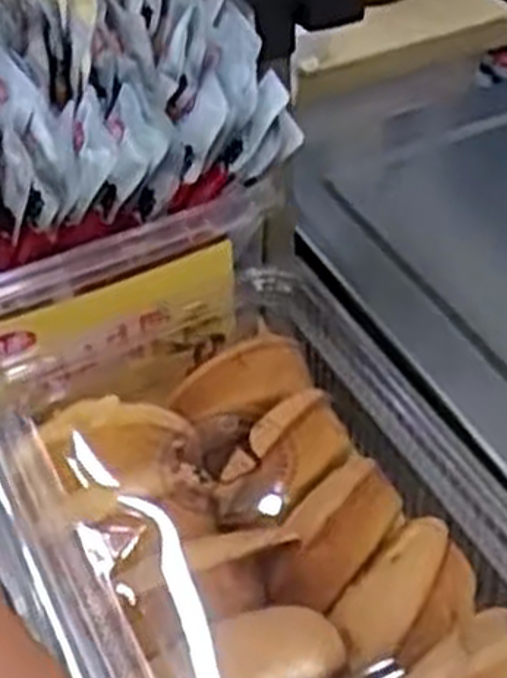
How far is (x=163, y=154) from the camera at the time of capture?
48.3cm

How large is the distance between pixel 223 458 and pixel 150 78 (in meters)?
0.18

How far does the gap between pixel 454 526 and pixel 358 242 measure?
1.088 ft

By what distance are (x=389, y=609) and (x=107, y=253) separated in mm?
191

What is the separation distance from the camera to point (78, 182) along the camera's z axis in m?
0.48

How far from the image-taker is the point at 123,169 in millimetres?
487

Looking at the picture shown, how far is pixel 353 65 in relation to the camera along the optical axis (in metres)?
0.88

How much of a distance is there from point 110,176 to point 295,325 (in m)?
0.11

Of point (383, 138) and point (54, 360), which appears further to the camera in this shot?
point (383, 138)

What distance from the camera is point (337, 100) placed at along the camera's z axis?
89.5cm

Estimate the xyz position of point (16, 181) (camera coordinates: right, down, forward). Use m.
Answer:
(-0.099, -0.066, 0.473)

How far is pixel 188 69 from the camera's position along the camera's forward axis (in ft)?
1.73

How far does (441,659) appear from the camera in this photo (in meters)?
0.40

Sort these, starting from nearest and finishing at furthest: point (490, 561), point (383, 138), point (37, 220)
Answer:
point (490, 561) → point (37, 220) → point (383, 138)

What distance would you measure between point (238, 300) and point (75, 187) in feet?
0.34

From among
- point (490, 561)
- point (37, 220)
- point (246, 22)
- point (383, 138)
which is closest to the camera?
point (490, 561)

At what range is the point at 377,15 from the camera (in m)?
0.90

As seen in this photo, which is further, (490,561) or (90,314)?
(90,314)

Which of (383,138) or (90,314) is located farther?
(383,138)

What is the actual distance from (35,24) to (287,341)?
190 mm

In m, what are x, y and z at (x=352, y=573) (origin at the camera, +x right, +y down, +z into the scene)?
(0.038, 0.091, 0.454)

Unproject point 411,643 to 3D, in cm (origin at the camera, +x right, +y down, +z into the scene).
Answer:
(5.7, 11.0, 42.7)

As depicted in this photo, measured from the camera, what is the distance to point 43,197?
1.589 ft
